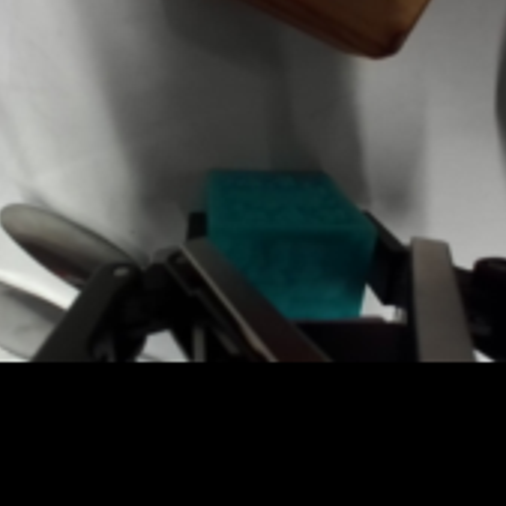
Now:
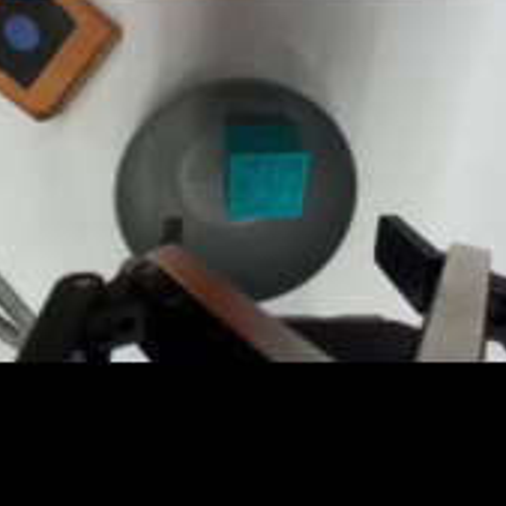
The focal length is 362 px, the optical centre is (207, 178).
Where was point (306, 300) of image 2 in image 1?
out of view
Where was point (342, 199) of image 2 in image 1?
out of view
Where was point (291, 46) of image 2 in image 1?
out of view
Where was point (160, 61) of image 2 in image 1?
out of view
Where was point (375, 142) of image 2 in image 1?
out of view
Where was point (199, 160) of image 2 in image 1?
out of view
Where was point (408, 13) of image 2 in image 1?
out of view
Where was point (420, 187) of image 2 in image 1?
out of view
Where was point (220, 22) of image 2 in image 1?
out of view
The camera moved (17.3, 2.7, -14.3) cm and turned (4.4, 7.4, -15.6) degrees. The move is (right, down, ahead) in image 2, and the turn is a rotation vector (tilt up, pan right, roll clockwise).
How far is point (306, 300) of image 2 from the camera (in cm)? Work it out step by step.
Same point in image 1: out of view, so can't triangulate
Depth ≈ 35.7 cm
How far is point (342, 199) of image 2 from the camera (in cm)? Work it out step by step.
Same point in image 1: out of view, so can't triangulate
Depth ≈ 27.5 cm
